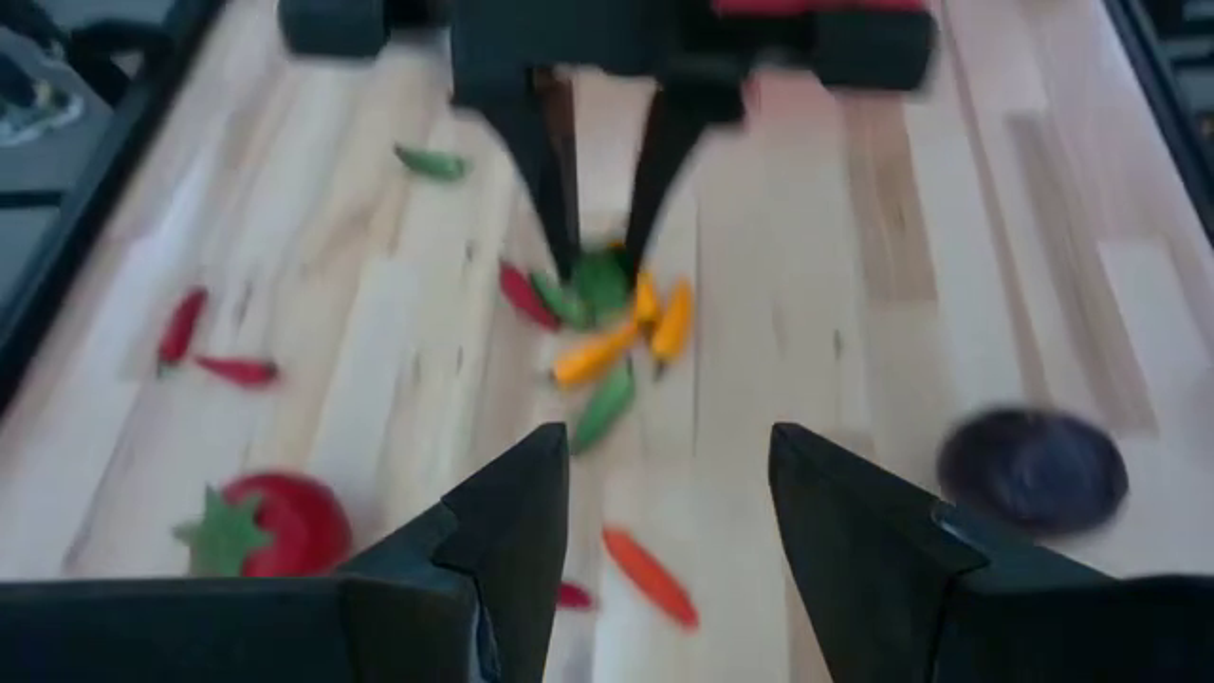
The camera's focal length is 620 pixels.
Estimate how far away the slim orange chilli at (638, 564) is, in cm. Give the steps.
Real span ≈ 6.0 cm
Endpoints: (604, 530), (698, 624)
Apparent span = √((698 - 604)² + (624 - 530)²) = 133 px
Depth = focal length × real span / apparent span = 620 × 6.0 / 133 = 28.0 cm
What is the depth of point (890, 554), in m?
0.07
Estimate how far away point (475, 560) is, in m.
0.06
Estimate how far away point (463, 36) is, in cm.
18.0
